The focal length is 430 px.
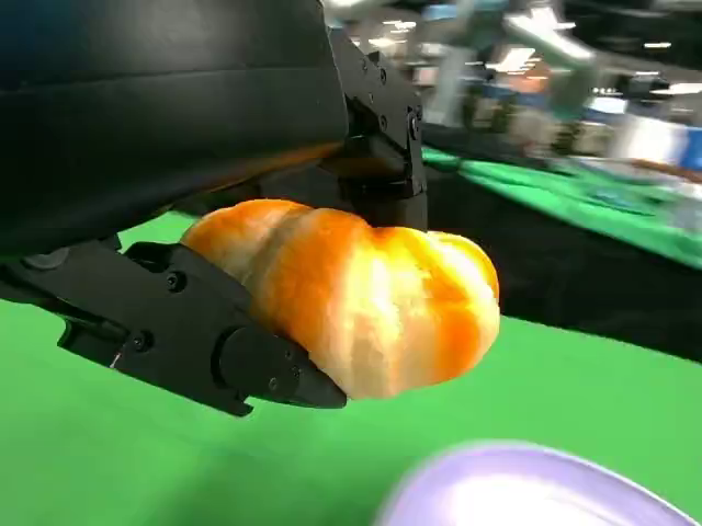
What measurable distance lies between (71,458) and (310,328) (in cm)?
17.6

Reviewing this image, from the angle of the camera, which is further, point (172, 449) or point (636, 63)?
point (636, 63)

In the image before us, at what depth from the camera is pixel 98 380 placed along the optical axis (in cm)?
26.2

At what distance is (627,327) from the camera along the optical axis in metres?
0.818

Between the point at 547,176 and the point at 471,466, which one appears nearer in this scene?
the point at 471,466

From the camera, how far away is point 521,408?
0.325 meters

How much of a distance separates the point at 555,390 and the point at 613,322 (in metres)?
0.566

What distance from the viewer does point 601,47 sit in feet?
7.142

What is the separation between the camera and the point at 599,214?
760mm

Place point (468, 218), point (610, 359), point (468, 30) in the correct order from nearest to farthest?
point (610, 359), point (468, 218), point (468, 30)

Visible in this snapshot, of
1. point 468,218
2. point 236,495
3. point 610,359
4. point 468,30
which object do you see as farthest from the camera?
point 468,30

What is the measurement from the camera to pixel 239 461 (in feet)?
0.747

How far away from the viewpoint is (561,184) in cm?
91.4

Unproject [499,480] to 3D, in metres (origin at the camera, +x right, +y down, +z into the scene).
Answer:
(0.078, 0.119, 0.235)

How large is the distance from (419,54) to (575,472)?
7.063ft

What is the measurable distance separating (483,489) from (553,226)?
653 millimetres

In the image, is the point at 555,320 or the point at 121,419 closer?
the point at 121,419

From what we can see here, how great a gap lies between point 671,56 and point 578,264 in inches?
80.37

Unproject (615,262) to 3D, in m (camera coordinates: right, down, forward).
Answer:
(0.472, -0.004, 0.781)

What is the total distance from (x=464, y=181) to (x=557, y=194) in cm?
18.1

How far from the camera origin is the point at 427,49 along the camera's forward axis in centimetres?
204.7

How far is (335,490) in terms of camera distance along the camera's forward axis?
22.3cm

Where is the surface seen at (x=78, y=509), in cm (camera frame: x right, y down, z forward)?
(-12.2, 10.7, 18.6)
